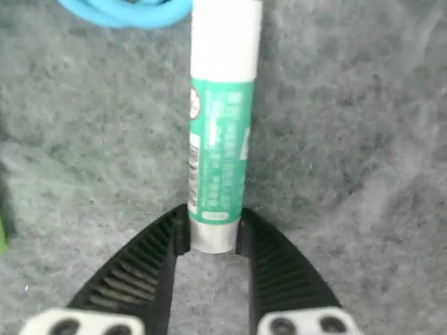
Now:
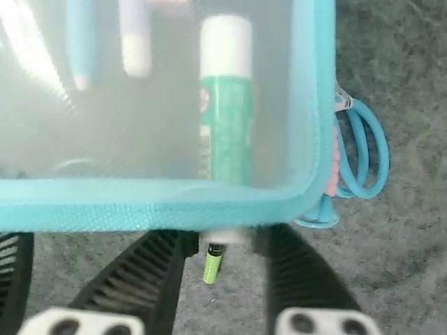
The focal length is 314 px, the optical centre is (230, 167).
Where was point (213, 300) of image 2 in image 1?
[26, 284]
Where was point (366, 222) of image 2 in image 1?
hidden
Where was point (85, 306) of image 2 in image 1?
on the gripper
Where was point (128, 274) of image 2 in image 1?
on the gripper
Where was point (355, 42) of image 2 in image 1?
out of view
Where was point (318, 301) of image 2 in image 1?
on the gripper
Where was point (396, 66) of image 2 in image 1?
out of view
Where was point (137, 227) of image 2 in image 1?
moved
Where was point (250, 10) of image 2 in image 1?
out of view
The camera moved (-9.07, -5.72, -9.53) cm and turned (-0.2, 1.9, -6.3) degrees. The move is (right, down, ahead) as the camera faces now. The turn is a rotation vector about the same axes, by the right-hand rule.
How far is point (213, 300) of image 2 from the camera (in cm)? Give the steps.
Match in image 1: (26, 284)
Lens distortion: small
With the camera's turn undone = (26, 284) rotated by (0.2, -1.9, 6.3) degrees = (-1, 261)
Parallax in x = -1 − 213 = -214 px
Pixels from centre = -1 − 230 = -231 px
Depth = (focal length × move right − pixels from centre × move ahead) / parallax = (314 × (-9.07) − (-231) × (-9.53)) / (-214) = (-2847.98 − 2201.43) / (-214) = -5049.41 / (-214) = 23.6 cm
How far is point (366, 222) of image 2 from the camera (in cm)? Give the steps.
Match in image 1: hidden, so can't triangulate
Depth ≈ 20.8 cm
